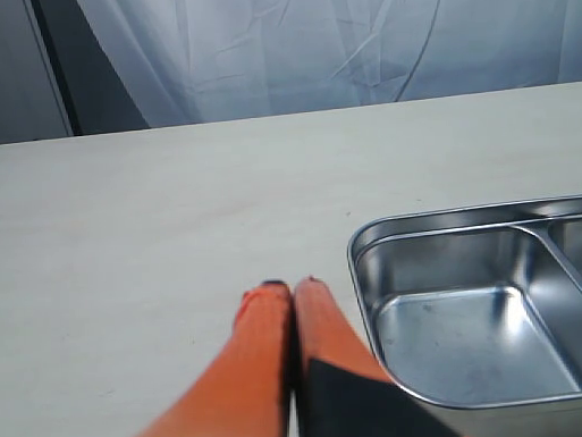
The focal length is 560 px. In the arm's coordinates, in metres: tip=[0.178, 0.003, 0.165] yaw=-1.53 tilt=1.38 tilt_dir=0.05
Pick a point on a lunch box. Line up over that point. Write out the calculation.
Lunch box: at (457, 342)
Going straight down, the gripper lands: below the picture
Gap right in the picture ≈ 0.099 m
Gap up in the picture ≈ 0.162 m
Picture right, in the arm's axes = (cos(yaw), sin(yaw)) = (cos(-1.53), sin(-1.53)) = (0.041, -0.999)
Picture up, in the arm's axes = (-sin(yaw), cos(yaw)) = (0.999, 0.041)
Move = gap right × picture right + gap up × picture up = 0.099 × (0.041, -0.999) + 0.162 × (0.999, 0.041) = (0.166, -0.092) m
Goal = tip + move = (0.178, 0.003) + (0.166, -0.092) = (0.344, -0.089) m
Length of the move = √(0.166² + (-0.092)²) = 0.190 m
Lined up before the move (within 0.02 m)? 0.190 ≥ 0.02, so no
